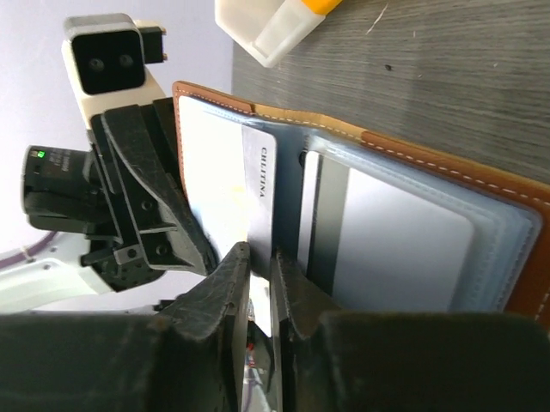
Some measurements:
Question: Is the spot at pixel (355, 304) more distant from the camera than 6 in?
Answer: No

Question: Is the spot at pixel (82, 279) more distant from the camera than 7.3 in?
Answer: Yes

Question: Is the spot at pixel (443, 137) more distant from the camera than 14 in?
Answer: No

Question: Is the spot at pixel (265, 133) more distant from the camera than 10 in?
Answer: No

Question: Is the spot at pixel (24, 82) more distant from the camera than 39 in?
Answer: No

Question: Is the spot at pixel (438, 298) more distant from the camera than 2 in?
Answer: Yes

